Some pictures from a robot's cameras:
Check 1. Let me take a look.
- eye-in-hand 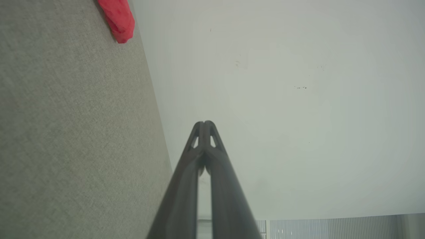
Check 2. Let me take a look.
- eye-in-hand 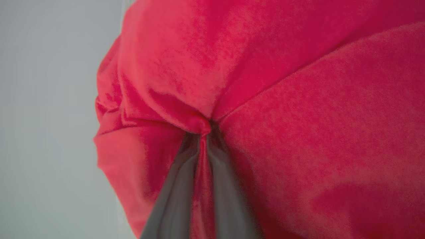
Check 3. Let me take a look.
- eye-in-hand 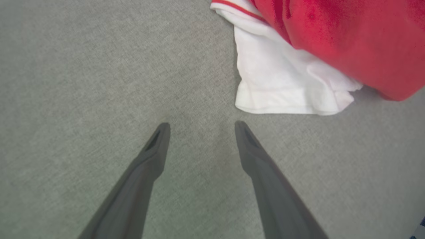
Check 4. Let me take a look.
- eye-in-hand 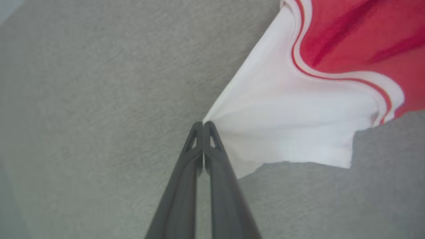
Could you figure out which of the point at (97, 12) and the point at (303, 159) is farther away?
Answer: The point at (97, 12), it's more distant.
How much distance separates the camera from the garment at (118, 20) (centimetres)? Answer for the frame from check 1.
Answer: The camera is 20.3cm from the garment at (118, 20).
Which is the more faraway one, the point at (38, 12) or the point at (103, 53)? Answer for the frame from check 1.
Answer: That would be the point at (103, 53).
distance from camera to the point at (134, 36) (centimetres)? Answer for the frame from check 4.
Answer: The camera is 16.8cm from the point at (134, 36).
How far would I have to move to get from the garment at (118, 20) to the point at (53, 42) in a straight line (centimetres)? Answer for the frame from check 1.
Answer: Straight line: 9.3cm.
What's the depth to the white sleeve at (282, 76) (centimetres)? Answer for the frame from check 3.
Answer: 14.7cm, roughly.
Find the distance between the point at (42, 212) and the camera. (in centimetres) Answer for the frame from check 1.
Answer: 12.3cm, roughly.
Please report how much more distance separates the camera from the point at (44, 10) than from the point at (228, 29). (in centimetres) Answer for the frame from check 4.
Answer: My estimate is 4.2cm.
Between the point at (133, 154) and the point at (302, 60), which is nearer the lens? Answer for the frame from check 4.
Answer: The point at (302, 60) is closer to the camera.
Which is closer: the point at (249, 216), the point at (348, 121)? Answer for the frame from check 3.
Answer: The point at (249, 216).
